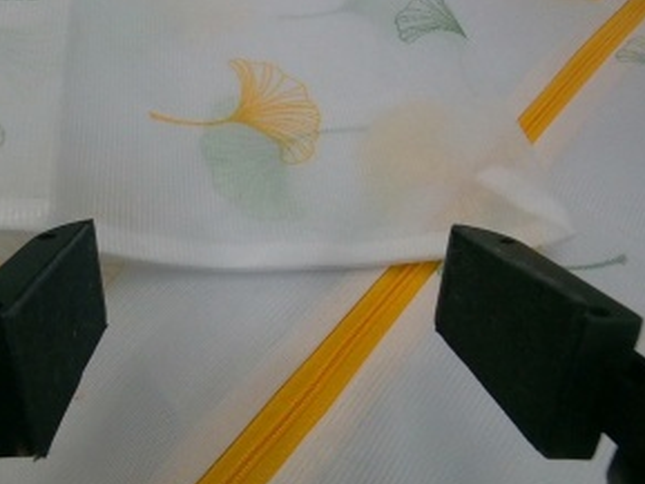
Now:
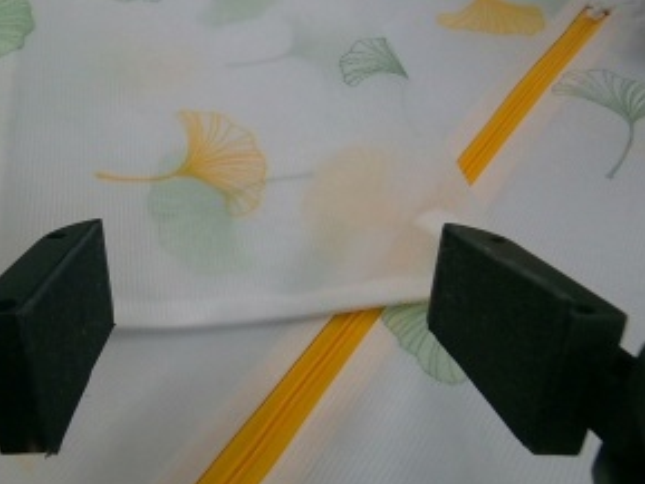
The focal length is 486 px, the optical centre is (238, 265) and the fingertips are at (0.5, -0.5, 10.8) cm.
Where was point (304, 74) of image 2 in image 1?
[358, 29]
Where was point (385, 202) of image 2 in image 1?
[443, 158]
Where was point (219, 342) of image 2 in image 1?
[272, 287]
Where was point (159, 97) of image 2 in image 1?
[212, 43]
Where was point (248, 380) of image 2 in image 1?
[295, 332]
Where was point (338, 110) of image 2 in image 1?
[393, 66]
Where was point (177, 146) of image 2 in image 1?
[230, 92]
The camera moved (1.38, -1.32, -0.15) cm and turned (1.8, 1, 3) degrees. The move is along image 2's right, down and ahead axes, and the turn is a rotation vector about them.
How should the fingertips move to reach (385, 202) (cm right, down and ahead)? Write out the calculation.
In image 1: (443, 158)
Lens distortion: small
With the camera's turn undone = (443, 158) rotated by (-1.8, -1, -3) degrees = (426, 164)
Parallax in x = 426 - 385 = 41 px
Pixels from centre = 426 - 238 = 188 px
Depth = (focal length * move right - pixels from centre * move ahead) / parallax = (486 * 1.38 - 188 * (-0.15)) / 41 = (670.68 - (-28.2)) / 41 = 698.88 / 41 = 17.0 cm
Right of the camera = (x - centre x) * depth / focal length = (385 - 238) * 17.0 / 486 = 5.1 cm
Down from the camera = (y - centre y) * depth / focal length = (202 - 265) * 17.0 / 486 = -2.2 cm
From the fingertips = (right, down, depth) - fingertips = (5.1, -2.2, 17.0) - (0.5, -0.5, 10.8) = (4.6, -1.7, 6.2) cm
Between the fingers? no
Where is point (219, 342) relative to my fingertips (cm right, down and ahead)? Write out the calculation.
In image 1: (272, 287)
Lens distortion: small
With the camera's turn undone = (272, 287) rotated by (-1.8, -1, -3) degrees = (265, 301)
Parallax in x = 265 - 219 = 46 px
Pixels from centre = 265 - 238 = 27 px
Depth = (focal length * move right - pixels from centre * move ahead) / parallax = (486 * 1.38 - 27 * (-0.15)) / 46 = (670.68 - (-4.05)) / 46 = 674.73 / 46 = 14.7 cm
Right of the camera = (x - centre x) * depth / focal length = (219 - 238) * 14.7 / 486 = -0.6 cm
Down from the camera = (y - centre y) * depth / focal length = (342 - 265) * 14.7 / 486 = 2.3 cm
From the fingertips = (right, down, depth) - fingertips = (-0.6, 2.3, 14.7) - (0.5, -0.5, 10.8) = (-1.1, 2.8, 3.9) cm
Between the fingers? no
